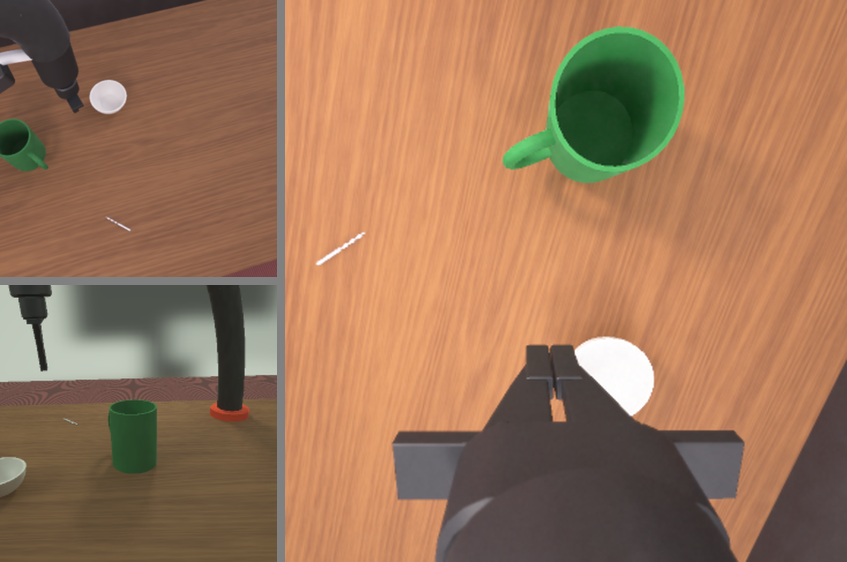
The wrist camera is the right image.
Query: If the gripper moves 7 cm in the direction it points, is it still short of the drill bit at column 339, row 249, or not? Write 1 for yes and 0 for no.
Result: 1
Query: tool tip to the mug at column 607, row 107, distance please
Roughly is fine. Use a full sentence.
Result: The Euclidean distance from the gripper fingertips to the mug at column 607, row 107 is 22 cm.
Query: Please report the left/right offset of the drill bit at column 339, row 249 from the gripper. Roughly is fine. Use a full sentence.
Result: Measured left/right from the fingertips, the drill bit at column 339, row 249 sits 18 cm to the left.
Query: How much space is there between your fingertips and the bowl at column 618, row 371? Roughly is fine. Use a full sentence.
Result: Distance from the claw tips to the bowl at column 618, row 371 is estimated at 19 cm.
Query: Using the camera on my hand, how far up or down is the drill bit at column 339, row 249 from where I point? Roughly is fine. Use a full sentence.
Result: Viewed through the wrist-mounted camera, the drill bit at column 339, row 249 is displaced vertically from the gripper's boresight by 3 cm up.
